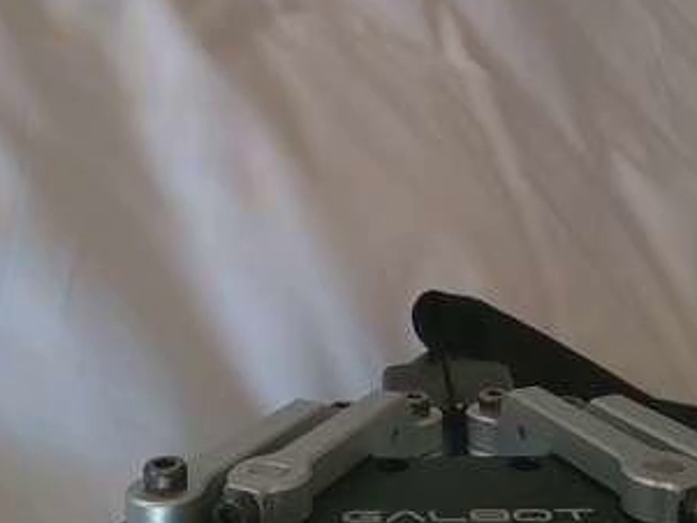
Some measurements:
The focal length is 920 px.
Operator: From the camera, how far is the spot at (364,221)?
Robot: Around 27.2 centimeters.
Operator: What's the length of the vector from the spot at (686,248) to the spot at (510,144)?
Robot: My estimate is 11.4 centimeters.
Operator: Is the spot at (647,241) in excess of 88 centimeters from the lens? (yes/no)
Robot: no
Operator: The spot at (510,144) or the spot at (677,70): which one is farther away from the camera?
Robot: The spot at (677,70) sits farther back.
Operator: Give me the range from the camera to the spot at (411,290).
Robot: It's about 26.5 centimeters away.
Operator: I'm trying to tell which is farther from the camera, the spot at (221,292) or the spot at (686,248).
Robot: The spot at (686,248) is deeper.
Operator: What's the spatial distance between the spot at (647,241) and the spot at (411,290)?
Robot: It comes to 16.2 centimeters.
